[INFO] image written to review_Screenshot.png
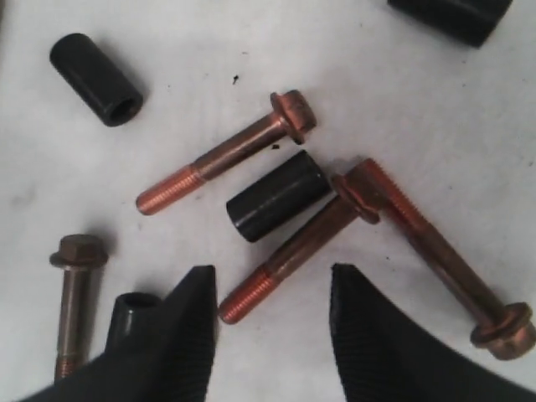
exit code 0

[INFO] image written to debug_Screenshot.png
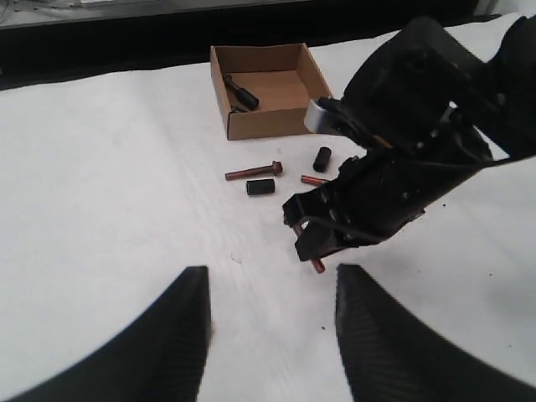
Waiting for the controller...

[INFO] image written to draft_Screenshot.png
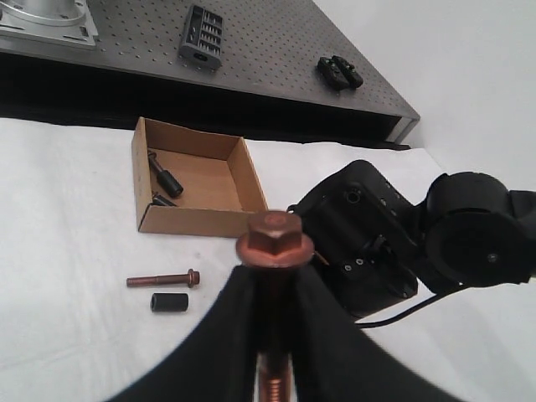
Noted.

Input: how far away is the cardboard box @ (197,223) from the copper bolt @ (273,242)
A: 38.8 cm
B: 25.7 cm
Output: A
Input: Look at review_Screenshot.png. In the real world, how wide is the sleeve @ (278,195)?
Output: 1.7 cm.
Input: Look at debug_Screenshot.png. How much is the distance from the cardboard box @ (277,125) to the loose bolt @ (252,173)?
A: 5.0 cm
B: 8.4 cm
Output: B
